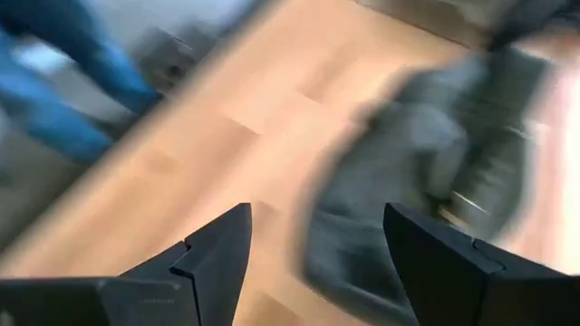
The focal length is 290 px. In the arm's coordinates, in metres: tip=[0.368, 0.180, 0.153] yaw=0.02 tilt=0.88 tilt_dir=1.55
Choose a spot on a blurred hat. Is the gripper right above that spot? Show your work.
Blurred hat: pixel (408, 182)
Where the gripper would land: (300, 278)
Gap right in the image ≈ 0.106 m
Gap up in the image ≈ 0.088 m
Image right, in the arm's axes = (cos(yaw), sin(yaw)) = (cos(0.02), sin(0.02)) = (1.000, 0.020)
Image up, in the arm's axes = (-sin(yaw), cos(yaw)) = (-0.020, 1.000)
Move = gap right · image right + gap up · image up = 0.106 · (1.000, 0.020) + 0.088 · (-0.020, 1.000) = (0.104, 0.090) m
Target = tip + move = (0.368, 0.180) + (0.104, 0.090) = (0.472, 0.270) m
Distance to move = √(0.104² + 0.090²) = 0.138 m
Lined up (within 0.02 m)? 0.138 ≥ 0.02, so no
